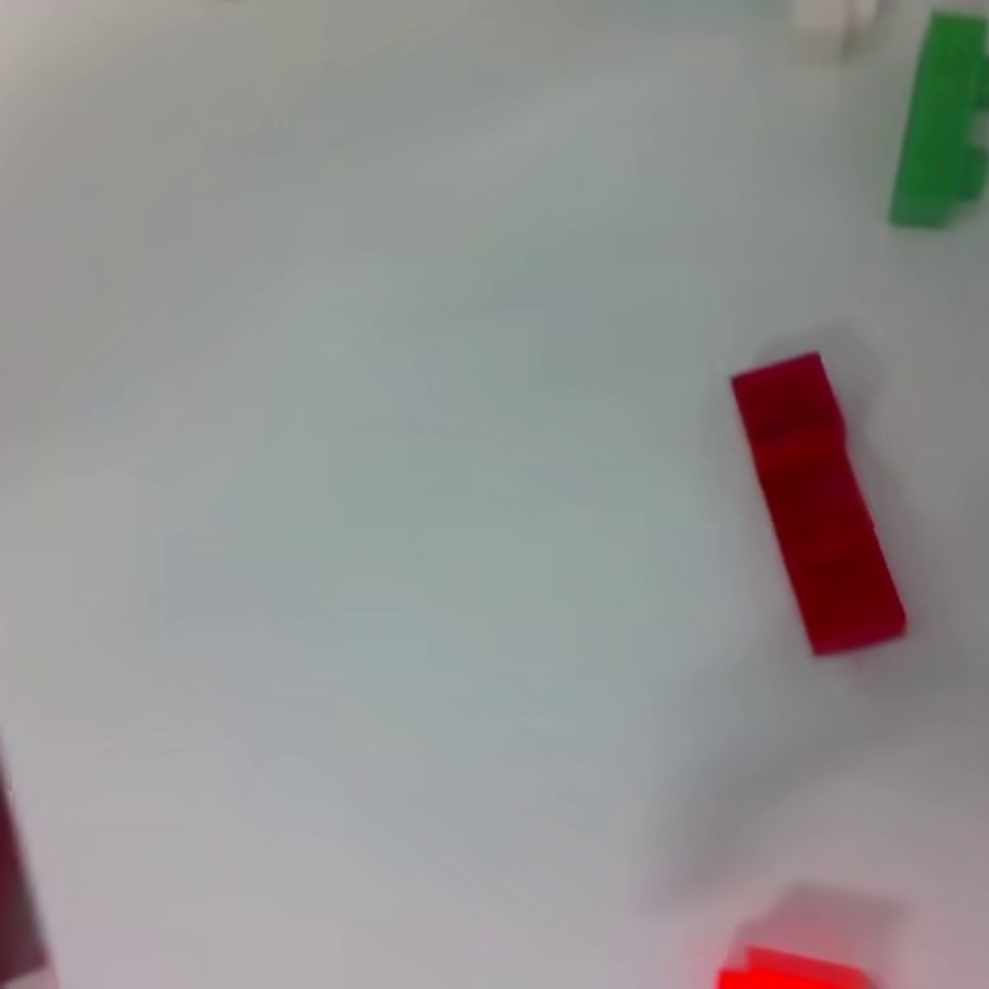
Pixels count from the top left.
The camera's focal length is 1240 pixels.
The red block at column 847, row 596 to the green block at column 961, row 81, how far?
I'd say 8.7 cm.

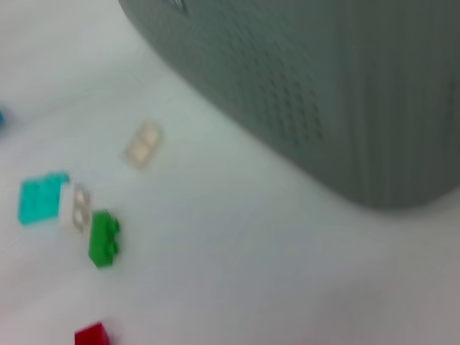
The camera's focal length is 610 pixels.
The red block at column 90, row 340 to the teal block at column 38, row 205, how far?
I'd say 11.7 cm.

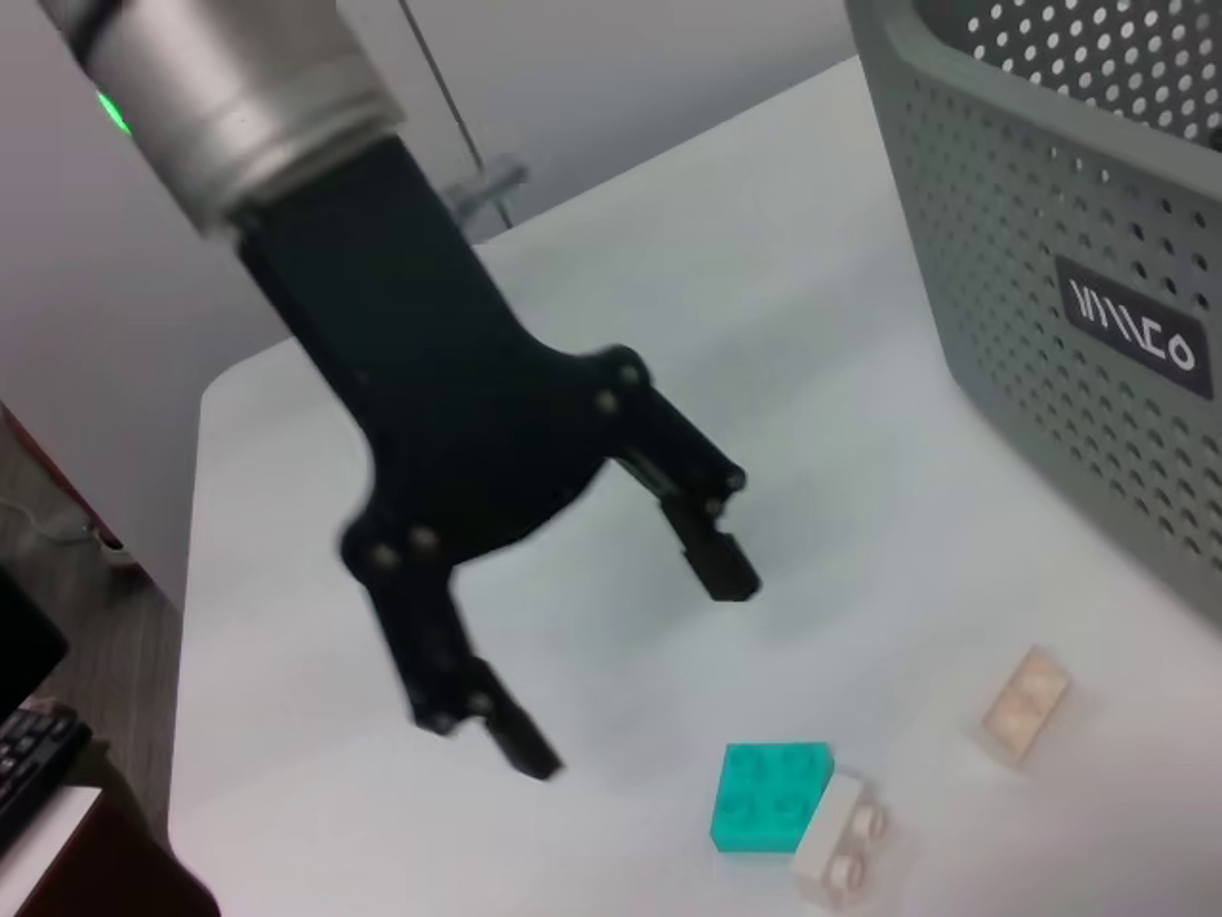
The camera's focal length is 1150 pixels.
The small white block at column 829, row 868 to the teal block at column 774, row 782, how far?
I'd say 3.3 cm.

